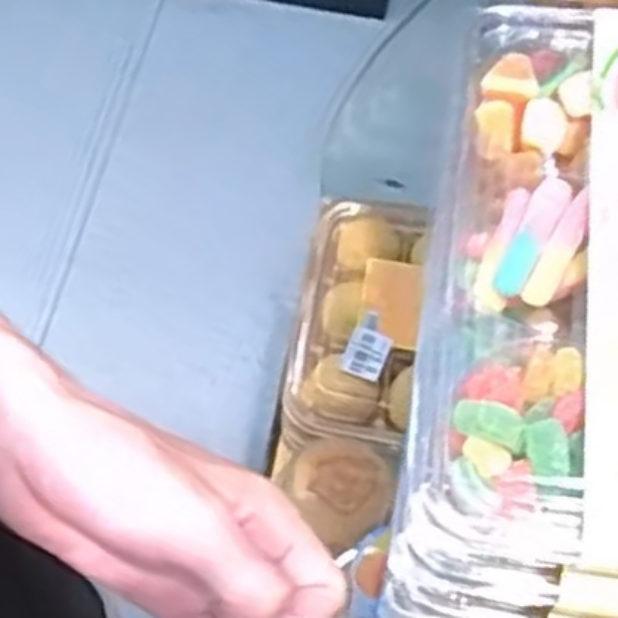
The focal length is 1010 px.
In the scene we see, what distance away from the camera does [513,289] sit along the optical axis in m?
0.347

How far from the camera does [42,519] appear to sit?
1.032 feet

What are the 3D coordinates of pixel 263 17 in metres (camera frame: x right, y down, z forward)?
(-0.075, -0.484, 1.744)

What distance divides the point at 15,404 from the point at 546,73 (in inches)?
9.11

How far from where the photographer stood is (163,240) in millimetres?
1857

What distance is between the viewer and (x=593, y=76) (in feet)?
1.251

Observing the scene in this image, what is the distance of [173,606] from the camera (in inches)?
13.10

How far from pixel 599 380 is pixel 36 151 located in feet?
5.574

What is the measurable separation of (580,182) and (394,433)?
1.368ft

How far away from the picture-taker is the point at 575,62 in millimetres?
389

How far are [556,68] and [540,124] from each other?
0.023 meters

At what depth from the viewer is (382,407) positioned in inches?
29.53

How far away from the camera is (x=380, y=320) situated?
774 millimetres

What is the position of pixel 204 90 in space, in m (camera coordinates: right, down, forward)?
(-0.181, -0.375, 1.805)

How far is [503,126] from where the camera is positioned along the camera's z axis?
382 mm

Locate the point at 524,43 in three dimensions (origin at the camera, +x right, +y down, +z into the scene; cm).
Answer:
(8.2, -10.1, 39.8)

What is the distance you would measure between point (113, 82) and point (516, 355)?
162.6cm

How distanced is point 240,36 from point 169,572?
5.026 feet
